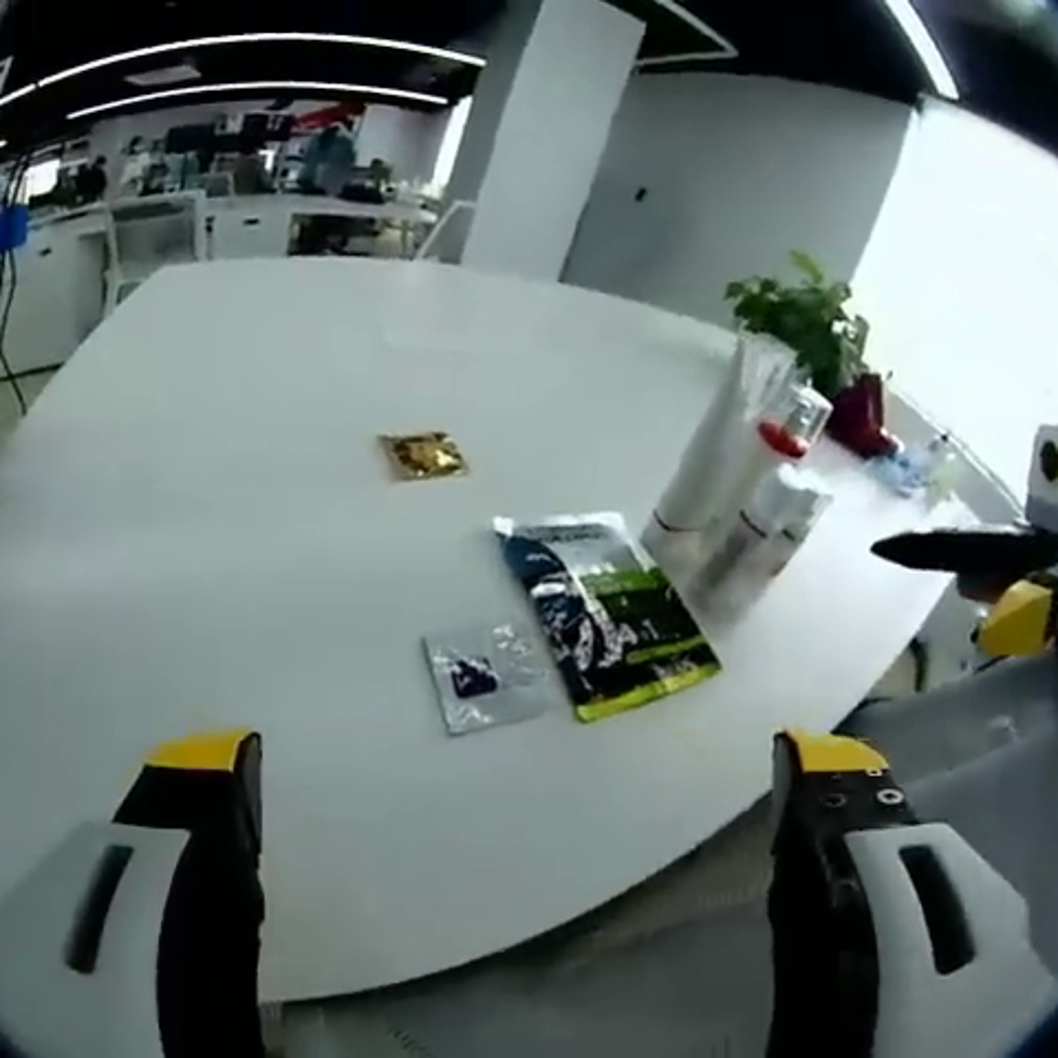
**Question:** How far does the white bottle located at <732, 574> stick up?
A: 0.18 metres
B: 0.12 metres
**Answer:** B: 0.12 metres

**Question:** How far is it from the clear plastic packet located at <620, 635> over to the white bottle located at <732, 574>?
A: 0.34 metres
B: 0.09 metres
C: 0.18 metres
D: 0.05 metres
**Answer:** B: 0.09 metres

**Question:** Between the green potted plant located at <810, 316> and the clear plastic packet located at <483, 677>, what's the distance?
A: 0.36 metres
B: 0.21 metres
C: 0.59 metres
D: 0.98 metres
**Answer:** D: 0.98 metres

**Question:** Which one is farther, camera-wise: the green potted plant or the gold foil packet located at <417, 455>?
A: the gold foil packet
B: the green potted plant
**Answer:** B: the green potted plant

